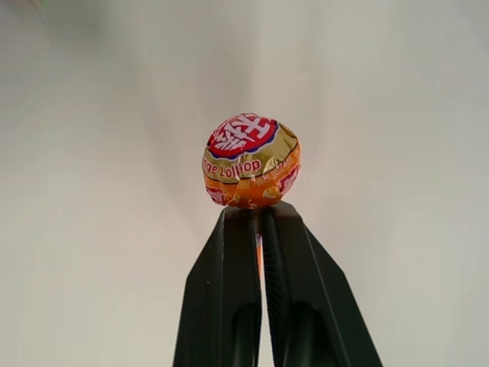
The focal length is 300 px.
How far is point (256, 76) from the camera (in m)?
0.145
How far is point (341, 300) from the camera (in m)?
0.062
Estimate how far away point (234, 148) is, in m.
0.081
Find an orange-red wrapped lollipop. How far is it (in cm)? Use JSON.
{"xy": [250, 162], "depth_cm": 7.9}
